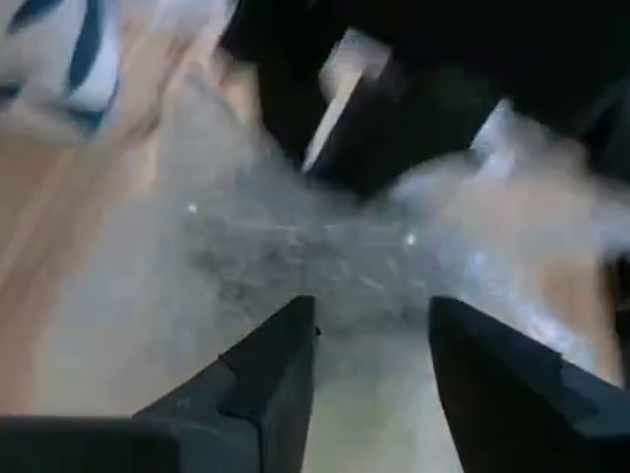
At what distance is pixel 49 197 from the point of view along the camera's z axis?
0.864ft

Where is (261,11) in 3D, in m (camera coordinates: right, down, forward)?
(-0.014, -0.056, 0.128)

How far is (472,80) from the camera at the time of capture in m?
0.092

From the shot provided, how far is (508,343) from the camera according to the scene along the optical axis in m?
0.081

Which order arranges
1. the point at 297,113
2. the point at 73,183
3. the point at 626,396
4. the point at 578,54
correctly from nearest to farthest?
1. the point at 626,396
2. the point at 578,54
3. the point at 297,113
4. the point at 73,183

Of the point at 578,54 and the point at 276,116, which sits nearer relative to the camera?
the point at 578,54

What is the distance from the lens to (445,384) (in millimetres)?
102

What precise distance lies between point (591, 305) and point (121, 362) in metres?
0.253

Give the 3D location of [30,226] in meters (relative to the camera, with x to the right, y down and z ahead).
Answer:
(-0.141, -0.005, 0.254)

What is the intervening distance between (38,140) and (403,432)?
0.775ft

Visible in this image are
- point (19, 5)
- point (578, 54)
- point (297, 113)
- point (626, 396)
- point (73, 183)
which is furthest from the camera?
point (73, 183)

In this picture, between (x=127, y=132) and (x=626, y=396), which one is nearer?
(x=626, y=396)

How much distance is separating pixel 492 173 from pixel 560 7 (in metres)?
0.261

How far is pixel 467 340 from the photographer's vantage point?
86mm

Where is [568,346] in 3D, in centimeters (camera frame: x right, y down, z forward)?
(13.7, 5.9, 27.5)

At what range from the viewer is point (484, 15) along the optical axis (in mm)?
87

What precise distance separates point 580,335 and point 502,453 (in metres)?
0.239

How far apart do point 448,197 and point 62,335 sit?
0.224 metres

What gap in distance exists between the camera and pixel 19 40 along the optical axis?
0.206 m

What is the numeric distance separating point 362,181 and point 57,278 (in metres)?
0.167

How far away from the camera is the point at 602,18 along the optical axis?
8.3cm

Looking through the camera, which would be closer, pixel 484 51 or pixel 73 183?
pixel 484 51

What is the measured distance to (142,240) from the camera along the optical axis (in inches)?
10.28
